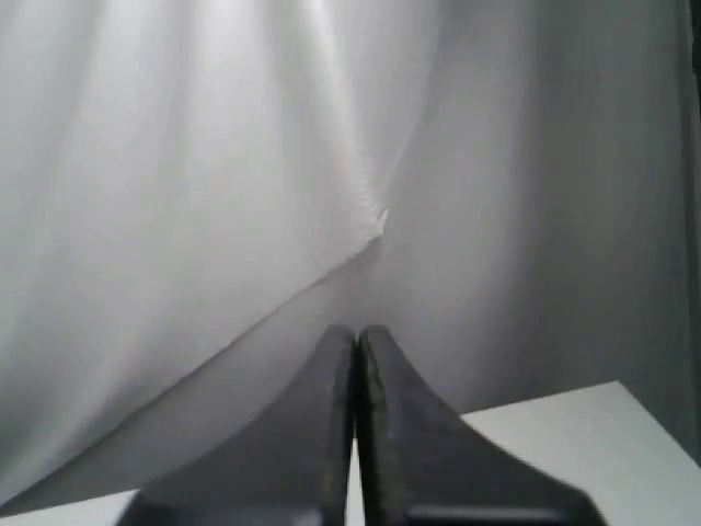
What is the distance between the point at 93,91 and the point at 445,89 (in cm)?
49.9

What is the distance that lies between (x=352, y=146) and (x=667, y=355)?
626 mm

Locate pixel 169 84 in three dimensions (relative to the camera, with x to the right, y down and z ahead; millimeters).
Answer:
(-255, -221, 769)

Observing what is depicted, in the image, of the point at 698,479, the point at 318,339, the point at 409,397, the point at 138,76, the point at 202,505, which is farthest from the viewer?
the point at 318,339

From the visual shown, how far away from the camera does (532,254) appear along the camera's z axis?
867 mm

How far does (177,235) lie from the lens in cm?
83.2

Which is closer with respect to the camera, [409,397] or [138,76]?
[409,397]

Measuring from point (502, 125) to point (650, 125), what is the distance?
0.216m

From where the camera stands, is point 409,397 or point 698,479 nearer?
point 409,397

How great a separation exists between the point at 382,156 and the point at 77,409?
651 millimetres

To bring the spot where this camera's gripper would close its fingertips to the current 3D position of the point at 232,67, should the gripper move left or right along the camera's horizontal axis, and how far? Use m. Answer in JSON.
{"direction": "left", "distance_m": 0.167}

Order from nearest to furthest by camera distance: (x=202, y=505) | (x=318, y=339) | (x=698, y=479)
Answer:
(x=202, y=505)
(x=698, y=479)
(x=318, y=339)

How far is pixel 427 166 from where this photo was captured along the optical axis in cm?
82.4

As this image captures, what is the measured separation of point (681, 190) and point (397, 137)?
442 millimetres

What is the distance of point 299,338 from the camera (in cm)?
92.0

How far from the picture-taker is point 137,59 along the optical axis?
2.467 ft

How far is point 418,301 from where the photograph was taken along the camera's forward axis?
898 millimetres

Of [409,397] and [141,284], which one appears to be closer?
[409,397]

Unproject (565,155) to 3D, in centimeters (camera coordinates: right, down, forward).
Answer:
(32.6, -13.0, 82.1)

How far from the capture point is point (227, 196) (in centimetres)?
81.7

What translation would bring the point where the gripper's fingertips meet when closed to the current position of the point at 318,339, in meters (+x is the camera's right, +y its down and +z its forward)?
(-0.054, 0.130, 0.784)

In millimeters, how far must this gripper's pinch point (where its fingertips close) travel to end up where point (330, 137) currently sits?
684

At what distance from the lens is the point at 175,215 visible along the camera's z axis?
822 millimetres

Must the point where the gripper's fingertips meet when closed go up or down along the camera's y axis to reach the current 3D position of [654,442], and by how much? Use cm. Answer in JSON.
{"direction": "down", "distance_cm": 18.2}

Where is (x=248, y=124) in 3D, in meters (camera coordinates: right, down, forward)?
(-0.148, -0.171, 0.790)

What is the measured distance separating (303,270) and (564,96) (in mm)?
468

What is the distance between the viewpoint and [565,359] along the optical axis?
91.3cm
